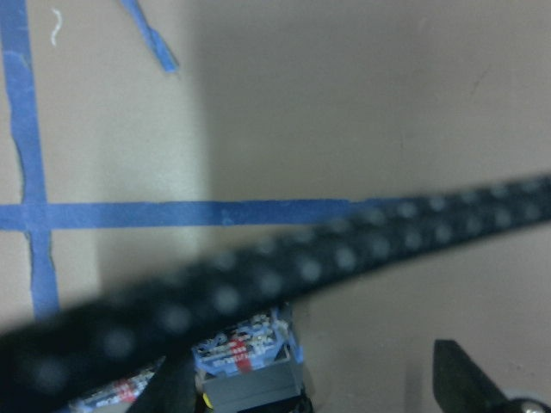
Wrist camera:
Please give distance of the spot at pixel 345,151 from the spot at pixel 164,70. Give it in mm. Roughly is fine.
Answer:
75 mm
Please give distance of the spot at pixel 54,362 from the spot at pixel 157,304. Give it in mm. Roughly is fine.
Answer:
37 mm
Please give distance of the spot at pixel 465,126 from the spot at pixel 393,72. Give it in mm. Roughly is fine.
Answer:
37 mm
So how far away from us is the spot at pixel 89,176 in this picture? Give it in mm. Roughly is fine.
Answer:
151 mm
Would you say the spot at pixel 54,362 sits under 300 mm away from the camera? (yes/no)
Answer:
yes
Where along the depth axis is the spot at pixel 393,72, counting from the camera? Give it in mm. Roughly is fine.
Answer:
154 mm
